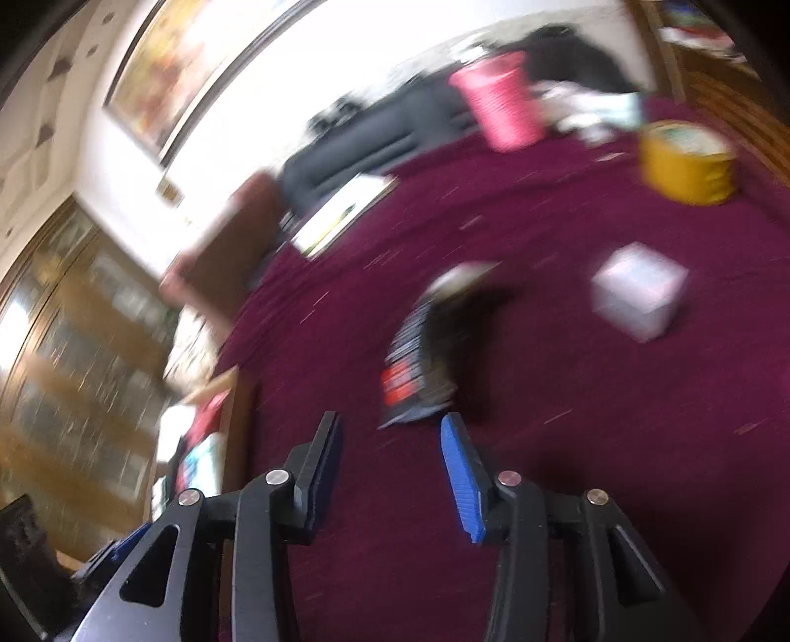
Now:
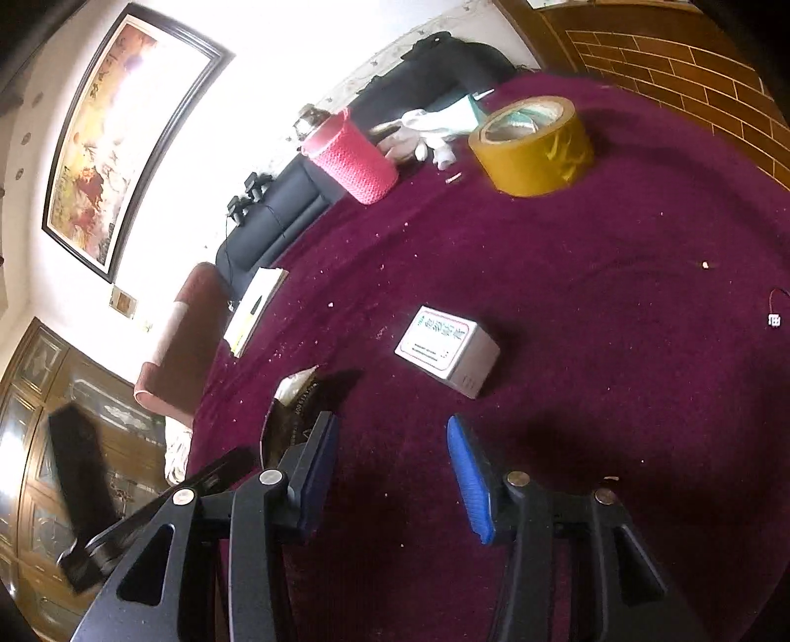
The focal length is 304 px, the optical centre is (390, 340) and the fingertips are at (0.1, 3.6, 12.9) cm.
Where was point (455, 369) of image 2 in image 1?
[659, 306]
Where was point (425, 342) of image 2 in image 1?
[635, 274]
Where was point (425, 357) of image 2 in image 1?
[631, 288]
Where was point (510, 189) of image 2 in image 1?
[665, 188]
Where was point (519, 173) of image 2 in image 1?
[680, 179]
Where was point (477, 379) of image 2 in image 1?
[659, 325]
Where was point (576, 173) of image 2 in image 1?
[719, 200]
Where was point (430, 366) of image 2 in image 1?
[635, 298]
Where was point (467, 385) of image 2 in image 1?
[653, 326]
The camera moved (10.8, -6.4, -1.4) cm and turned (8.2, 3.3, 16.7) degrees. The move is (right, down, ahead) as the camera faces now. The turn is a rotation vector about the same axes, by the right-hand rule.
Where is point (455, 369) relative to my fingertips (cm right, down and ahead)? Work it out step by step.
Match in image 1: (659, 306)
Lens distortion: too large to triangulate
Depth by eye: about 15.6 cm
Right of the camera = (x - centre x) * depth / focal length = (455 - 390) * 15.6 / 304 = 3.3 cm
Down from the camera = (y - centre y) * depth / focal length = (369 - 340) * 15.6 / 304 = 1.5 cm
Offset = (right, down, depth) - fingertips = (3.3, 1.5, 15.6) - (0.1, 3.6, 12.9) = (3.2, -2.1, 2.7) cm
Would the fingertips close on that exact spot? no
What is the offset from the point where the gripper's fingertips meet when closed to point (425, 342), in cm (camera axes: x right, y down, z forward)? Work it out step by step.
Match in image 1: (635, 274)
Lens distortion: too large to triangulate
Depth by eye: about 17.3 cm
Right of the camera = (x - centre x) * depth / focal length = (425 - 390) * 17.3 / 304 = 2.0 cm
Down from the camera = (y - centre y) * depth / focal length = (342 - 340) * 17.3 / 304 = 0.1 cm
Offset = (right, down, depth) - fingertips = (2.0, 0.1, 17.3) - (0.1, 3.6, 12.9) = (1.9, -3.5, 4.4) cm
Would the fingertips close on that exact spot? no
